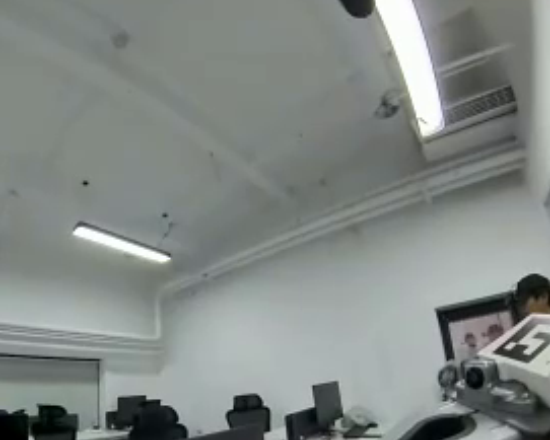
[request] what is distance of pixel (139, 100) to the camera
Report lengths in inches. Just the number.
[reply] 98.8
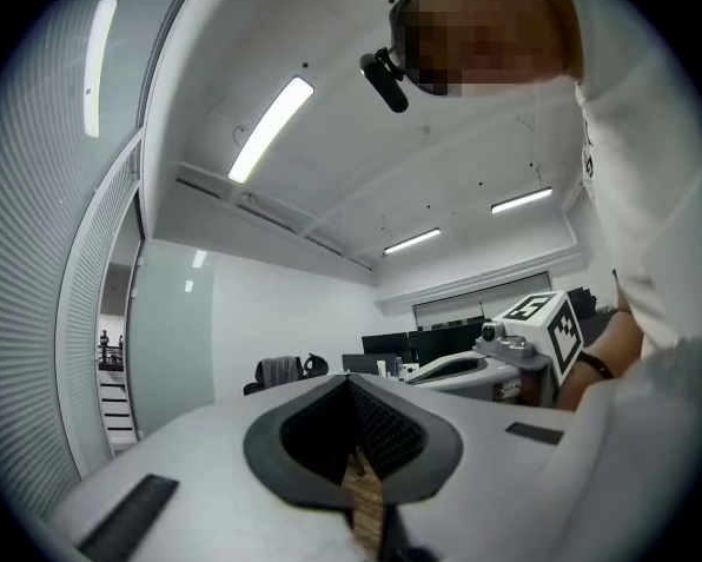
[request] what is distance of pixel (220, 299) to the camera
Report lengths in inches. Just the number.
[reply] 85.8
